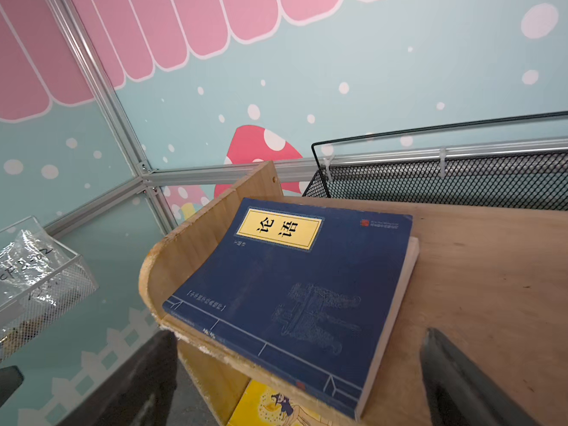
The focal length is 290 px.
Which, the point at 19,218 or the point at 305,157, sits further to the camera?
the point at 19,218

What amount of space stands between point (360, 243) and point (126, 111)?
0.699 m

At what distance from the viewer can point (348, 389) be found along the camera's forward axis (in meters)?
0.160

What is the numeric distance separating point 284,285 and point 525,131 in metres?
0.341

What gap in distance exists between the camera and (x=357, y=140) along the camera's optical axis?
45.3 cm

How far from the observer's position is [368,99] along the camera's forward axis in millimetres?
412

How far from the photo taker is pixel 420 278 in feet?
0.702

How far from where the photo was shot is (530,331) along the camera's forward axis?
0.162 m

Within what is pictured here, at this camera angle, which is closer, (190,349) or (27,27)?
(190,349)

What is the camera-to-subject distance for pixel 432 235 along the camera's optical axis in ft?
0.806

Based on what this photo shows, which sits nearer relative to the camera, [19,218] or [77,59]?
[19,218]

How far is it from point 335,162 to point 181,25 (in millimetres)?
370

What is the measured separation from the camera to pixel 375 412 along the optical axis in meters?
0.156

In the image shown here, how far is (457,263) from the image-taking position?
0.215 metres

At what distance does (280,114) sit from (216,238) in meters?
0.282

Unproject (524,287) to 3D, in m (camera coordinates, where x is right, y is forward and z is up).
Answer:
(0.156, 0.184, -0.045)

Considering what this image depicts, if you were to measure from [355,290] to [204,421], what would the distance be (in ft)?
1.993

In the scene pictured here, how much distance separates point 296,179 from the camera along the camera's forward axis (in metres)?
0.503

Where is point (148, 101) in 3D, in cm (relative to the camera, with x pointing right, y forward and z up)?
(-30.7, 65.2, 24.0)

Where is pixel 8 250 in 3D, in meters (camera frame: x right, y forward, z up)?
(-0.485, 0.540, -0.060)

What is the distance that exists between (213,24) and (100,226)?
0.515 metres

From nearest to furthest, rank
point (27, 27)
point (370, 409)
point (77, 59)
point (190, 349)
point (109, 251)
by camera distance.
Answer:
point (370, 409), point (190, 349), point (27, 27), point (77, 59), point (109, 251)

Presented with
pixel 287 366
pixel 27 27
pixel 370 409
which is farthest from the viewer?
pixel 27 27
